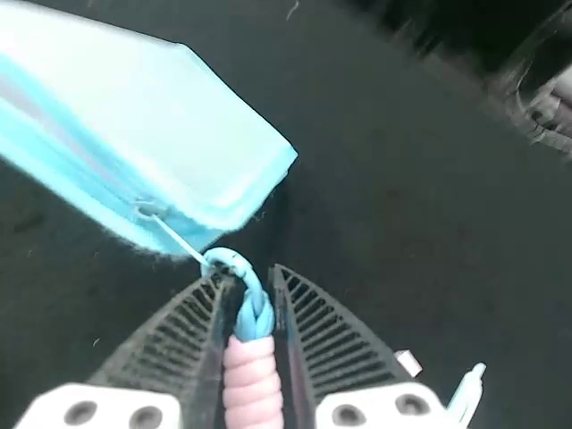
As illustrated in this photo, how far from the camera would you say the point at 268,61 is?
38.8 centimetres

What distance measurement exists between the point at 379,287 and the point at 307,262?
6.0 cm

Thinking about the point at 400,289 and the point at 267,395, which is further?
the point at 400,289

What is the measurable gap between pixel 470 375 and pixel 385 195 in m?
0.152

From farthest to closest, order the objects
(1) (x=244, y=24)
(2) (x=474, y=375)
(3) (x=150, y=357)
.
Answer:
1. (1) (x=244, y=24)
2. (2) (x=474, y=375)
3. (3) (x=150, y=357)

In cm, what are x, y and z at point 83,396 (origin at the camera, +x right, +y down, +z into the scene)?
(-3.5, 3.3, 7.3)

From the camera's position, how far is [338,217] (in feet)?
1.091

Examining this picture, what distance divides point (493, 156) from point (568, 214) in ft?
0.289

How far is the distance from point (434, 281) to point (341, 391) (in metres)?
0.274

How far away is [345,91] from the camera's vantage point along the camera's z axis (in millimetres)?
392

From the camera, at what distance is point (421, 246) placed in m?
0.339

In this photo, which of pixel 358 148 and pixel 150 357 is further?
pixel 358 148

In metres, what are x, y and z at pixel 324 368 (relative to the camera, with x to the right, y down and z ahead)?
(0.009, 0.033, 0.086)

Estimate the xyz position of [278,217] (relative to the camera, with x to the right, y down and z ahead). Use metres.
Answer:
(-0.002, 0.006, 0.320)

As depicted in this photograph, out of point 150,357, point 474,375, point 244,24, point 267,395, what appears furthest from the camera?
point 244,24

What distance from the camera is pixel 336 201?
0.339 metres

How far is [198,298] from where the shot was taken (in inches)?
4.34

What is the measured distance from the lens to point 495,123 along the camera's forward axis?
418mm

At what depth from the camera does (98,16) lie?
14.30 inches

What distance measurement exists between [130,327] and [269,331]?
0.171m

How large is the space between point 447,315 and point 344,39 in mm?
286

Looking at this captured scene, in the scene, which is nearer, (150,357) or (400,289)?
(150,357)

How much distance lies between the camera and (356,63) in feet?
1.347
